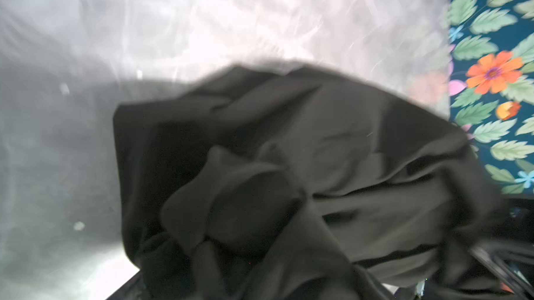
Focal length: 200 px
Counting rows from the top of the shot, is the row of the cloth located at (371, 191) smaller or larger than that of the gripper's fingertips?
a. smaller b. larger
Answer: a.
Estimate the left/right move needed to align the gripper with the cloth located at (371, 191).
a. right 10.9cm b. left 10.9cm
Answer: a.
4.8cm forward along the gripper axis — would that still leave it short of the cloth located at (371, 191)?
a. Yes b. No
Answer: a.
